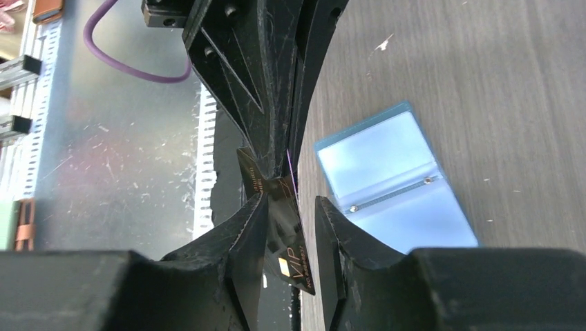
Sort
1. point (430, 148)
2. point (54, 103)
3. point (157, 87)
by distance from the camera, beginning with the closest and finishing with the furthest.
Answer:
1. point (430, 148)
2. point (157, 87)
3. point (54, 103)

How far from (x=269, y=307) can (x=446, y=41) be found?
0.320 metres

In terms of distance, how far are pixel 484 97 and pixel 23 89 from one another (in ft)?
2.492

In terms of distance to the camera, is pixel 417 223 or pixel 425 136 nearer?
pixel 417 223

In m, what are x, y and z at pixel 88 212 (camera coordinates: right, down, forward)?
(-0.303, 0.067, 0.434)

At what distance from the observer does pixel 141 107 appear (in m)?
0.432

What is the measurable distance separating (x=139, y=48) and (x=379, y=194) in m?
0.421

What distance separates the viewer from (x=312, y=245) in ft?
0.989

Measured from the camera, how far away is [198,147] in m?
0.377

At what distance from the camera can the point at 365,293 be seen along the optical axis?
0.171 ft

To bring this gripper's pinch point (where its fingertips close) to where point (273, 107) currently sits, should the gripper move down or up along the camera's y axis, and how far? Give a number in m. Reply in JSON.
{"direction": "up", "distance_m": 0.043}

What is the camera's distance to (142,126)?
16.71 inches

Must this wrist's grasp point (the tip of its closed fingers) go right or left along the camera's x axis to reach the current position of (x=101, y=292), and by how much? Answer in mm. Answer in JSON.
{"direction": "left", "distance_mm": 18}

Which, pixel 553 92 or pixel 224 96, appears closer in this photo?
pixel 224 96

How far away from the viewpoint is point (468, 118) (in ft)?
0.882

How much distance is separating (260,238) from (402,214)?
0.181 meters

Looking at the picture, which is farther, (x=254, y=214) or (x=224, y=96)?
(x=224, y=96)

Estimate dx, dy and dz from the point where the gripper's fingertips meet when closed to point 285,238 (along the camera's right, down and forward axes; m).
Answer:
(-0.002, 0.023, 0.016)

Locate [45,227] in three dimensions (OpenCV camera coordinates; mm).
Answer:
(-392, 97, 465)

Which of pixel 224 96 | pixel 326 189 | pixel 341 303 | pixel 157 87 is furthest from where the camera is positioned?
pixel 157 87

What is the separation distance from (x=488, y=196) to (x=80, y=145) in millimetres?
554

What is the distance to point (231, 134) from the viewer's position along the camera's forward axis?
0.360m

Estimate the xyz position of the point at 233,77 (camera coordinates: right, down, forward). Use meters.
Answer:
(-0.031, -0.046, 0.153)

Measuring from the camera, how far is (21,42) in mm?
607

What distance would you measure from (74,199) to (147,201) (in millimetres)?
151

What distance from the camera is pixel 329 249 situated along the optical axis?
0.084 meters

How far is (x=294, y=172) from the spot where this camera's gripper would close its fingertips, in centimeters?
1.5
